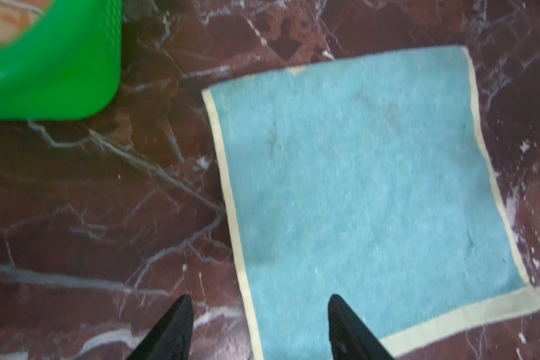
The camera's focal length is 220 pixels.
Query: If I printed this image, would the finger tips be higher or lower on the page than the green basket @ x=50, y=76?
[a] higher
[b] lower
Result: b
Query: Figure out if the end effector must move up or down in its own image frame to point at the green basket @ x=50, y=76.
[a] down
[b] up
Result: b
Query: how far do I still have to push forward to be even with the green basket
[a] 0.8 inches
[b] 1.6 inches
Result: b
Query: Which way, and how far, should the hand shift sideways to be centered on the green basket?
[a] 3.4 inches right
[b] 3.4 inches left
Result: b
